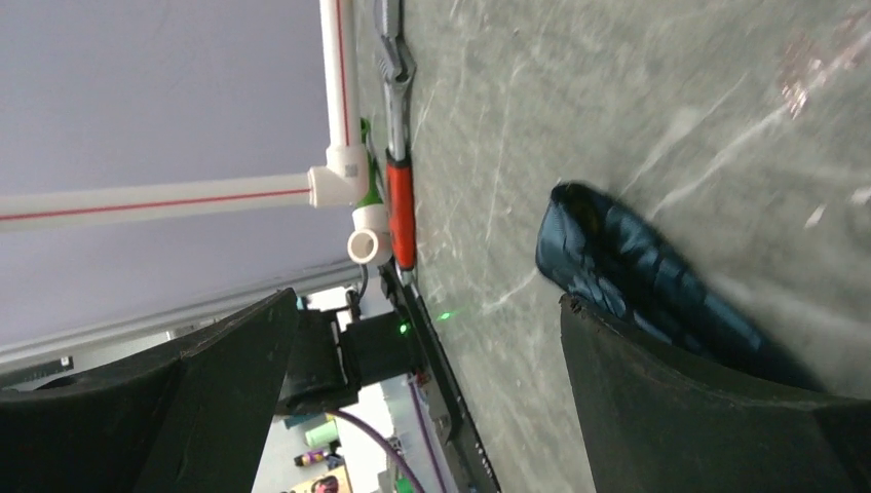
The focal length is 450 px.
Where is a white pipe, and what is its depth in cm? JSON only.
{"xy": [125, 204], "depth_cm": 31.8}
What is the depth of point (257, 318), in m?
0.12
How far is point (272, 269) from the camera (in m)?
0.73
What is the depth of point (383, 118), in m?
0.40
